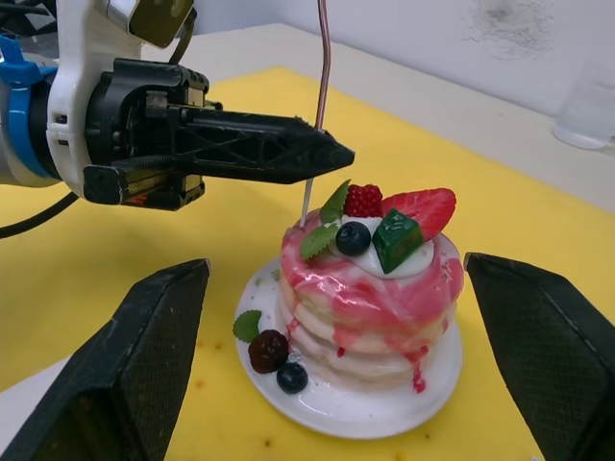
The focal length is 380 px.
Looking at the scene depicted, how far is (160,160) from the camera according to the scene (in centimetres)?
15.0

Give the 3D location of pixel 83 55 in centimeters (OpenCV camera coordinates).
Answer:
(-8.9, -6.8, 14.4)

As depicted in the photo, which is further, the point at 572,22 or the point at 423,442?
the point at 572,22

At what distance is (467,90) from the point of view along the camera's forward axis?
58.2cm

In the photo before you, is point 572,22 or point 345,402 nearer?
point 345,402

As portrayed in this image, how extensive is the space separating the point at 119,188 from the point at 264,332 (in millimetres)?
97

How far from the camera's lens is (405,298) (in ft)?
0.493

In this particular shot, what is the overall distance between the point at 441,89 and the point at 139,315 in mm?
609

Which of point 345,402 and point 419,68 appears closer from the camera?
point 345,402

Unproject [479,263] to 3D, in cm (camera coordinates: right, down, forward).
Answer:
(4.4, 0.9, 9.6)

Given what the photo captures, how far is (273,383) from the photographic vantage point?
176 mm

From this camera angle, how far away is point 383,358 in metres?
0.163

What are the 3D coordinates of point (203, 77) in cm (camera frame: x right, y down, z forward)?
(-5.0, -7.1, 17.4)

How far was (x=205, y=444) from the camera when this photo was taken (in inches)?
6.48

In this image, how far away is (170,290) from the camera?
0.248ft

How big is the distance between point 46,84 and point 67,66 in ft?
0.059

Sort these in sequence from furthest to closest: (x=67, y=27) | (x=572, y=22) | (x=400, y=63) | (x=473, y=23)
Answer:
1. (x=400, y=63)
2. (x=473, y=23)
3. (x=572, y=22)
4. (x=67, y=27)

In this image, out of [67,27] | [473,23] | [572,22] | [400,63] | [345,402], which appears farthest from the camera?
[400,63]

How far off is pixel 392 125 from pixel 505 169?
134 mm

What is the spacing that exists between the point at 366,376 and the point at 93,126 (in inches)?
6.16

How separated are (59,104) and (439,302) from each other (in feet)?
0.558

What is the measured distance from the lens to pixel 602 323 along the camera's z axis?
6.5cm

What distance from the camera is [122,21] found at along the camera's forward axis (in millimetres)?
146
